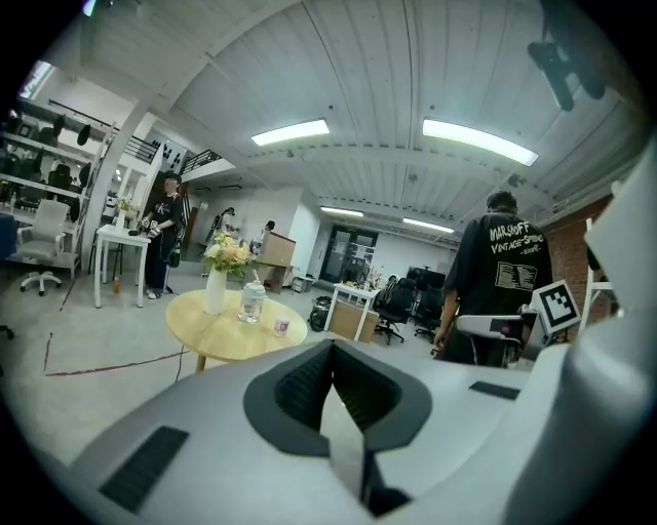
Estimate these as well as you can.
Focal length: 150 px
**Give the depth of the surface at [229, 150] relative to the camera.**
2.45 metres

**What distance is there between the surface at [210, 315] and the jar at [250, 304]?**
0.17 metres

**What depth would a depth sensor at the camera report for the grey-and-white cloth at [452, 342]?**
I can't find the grey-and-white cloth in this picture.

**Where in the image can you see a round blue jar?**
The camera can't see the round blue jar from here.

